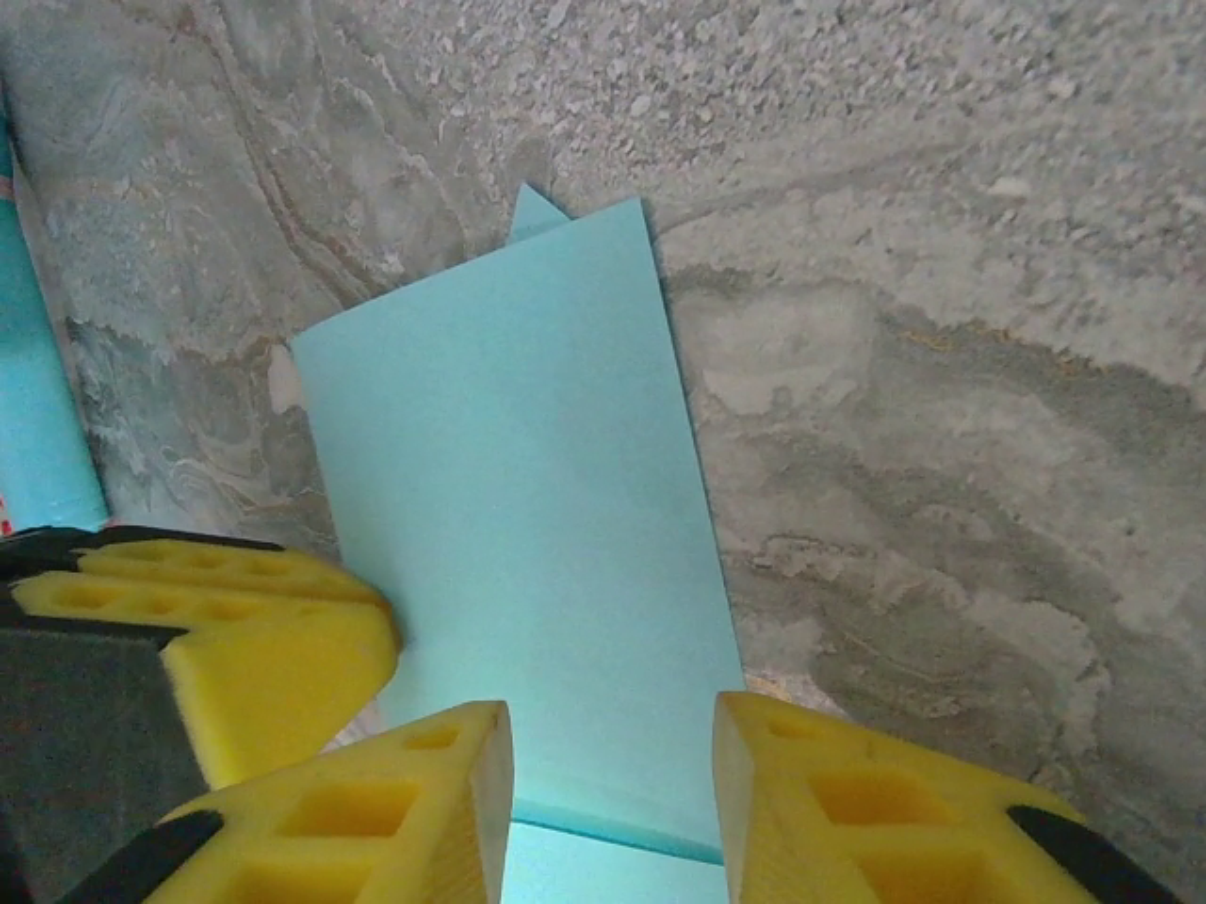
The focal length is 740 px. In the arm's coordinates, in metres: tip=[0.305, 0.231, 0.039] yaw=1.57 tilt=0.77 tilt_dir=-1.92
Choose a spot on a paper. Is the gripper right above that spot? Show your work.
Paper: pixel (528, 509)
Where the gripper would land: (715, 665)
Offset right in the image ≈ -0.037 m
Offset up in the image ≈ 0.018 m
Image right, in the arm's axes = (cos(yaw), sin(yaw)) = (cos(1.57), sin(1.57)) = (0.001, 1.000)
Image up, in the arm's axes = (-sin(yaw), cos(yaw)) = (-1.000, 0.001)
Move = offset right × image right + offset up × image up = -0.037 × (0.001, 1.000) + 0.018 × (-1.000, 0.001) = (-0.018, -0.037) m
Target = tip + move = (0.305, 0.231) + (-0.018, -0.037) = (0.287, 0.194) m
Length of the move = √((-0.018)² + (-0.037)²) = 0.041 m
Lined up (within 0.02 m)? 0.041 ≥ 0.02, so no
